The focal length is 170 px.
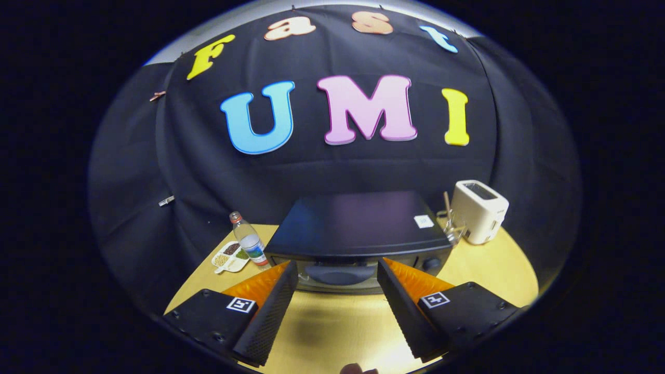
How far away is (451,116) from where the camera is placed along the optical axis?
0.578 metres

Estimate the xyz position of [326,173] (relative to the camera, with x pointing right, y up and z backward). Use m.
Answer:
(-0.047, 0.099, -0.705)

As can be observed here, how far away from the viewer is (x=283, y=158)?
681 millimetres

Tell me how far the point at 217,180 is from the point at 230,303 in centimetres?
86.4

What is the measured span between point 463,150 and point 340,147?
61.4 centimetres

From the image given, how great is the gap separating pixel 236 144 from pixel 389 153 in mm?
678

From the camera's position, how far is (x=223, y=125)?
60.5 centimetres

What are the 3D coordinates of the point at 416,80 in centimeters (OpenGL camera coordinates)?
(34.7, 56.8, -52.1)

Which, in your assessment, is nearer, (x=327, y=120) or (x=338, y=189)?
(x=327, y=120)

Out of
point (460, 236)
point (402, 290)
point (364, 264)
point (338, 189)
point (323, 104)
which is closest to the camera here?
point (402, 290)

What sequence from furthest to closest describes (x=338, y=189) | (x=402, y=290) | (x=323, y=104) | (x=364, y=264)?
(x=338, y=189), (x=323, y=104), (x=364, y=264), (x=402, y=290)

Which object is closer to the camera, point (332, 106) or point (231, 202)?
point (332, 106)

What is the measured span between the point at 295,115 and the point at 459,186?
68.8 cm

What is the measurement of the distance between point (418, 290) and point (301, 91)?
2.462 ft

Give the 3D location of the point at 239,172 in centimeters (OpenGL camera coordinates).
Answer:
(-46.2, 11.8, -70.5)

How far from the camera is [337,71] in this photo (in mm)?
522

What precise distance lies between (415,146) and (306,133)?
46.2 cm

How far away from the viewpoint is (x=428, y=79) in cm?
51.2

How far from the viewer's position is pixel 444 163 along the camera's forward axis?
26.66 inches

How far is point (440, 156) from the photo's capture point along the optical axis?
0.664 m

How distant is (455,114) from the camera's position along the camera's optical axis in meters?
0.572

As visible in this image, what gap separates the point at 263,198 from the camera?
2.504ft

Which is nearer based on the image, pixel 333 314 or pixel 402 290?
pixel 402 290
